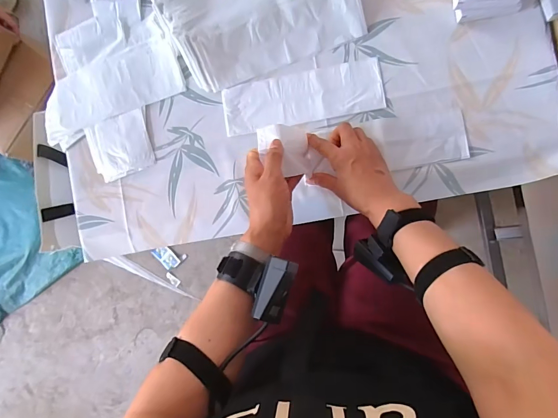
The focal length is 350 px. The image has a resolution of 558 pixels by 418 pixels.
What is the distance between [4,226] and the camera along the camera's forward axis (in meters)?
1.24

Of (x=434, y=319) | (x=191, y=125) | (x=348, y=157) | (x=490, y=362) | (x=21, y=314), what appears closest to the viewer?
(x=490, y=362)

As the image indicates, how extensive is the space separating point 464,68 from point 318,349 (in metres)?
0.46

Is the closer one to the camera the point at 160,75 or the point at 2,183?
the point at 160,75

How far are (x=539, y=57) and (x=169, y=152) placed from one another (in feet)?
1.94

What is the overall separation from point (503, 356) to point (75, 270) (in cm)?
124.1

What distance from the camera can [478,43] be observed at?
524 mm

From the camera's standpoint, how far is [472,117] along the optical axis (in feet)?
1.70

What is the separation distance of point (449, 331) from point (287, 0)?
1.633 feet

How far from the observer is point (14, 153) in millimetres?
965

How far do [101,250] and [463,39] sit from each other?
2.178ft

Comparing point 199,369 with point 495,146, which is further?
point 495,146

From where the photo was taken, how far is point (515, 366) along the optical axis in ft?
0.90

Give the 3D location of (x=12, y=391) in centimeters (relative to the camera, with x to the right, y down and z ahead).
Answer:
(-88.6, 60.9, 123.0)

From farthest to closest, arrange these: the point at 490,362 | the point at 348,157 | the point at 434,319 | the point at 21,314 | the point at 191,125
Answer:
the point at 21,314 → the point at 191,125 → the point at 348,157 → the point at 434,319 → the point at 490,362

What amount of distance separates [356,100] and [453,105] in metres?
0.14

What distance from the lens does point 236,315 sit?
39.1 cm

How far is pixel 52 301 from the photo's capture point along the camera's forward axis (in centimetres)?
121.0

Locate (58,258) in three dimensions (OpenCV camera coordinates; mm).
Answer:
(-712, 162, 1187)

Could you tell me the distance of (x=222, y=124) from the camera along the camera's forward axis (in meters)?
0.57

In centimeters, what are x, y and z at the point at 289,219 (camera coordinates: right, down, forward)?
(1.4, 1.3, 45.1)

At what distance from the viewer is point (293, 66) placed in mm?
560
